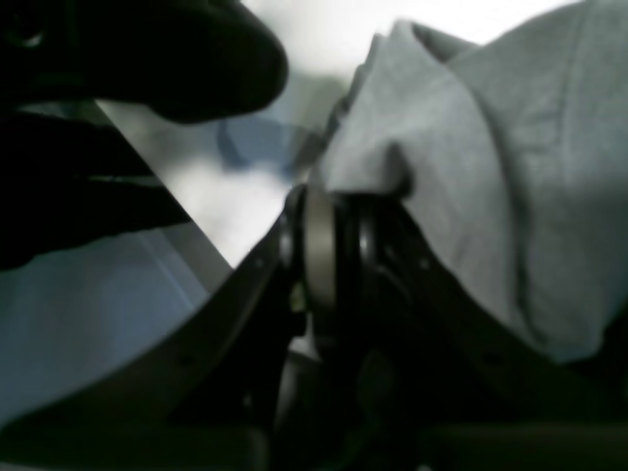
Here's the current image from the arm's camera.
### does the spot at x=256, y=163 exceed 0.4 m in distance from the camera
Nope.

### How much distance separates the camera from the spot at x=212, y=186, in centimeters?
Close to 27.7 cm.

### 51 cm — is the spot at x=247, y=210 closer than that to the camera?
Yep.

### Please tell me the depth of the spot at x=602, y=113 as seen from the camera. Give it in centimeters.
10.4 cm, roughly.

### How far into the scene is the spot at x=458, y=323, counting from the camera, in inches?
Roughly 2.6 in.

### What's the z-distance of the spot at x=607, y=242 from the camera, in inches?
The spot at x=607, y=242 sits about 4.3 in away.

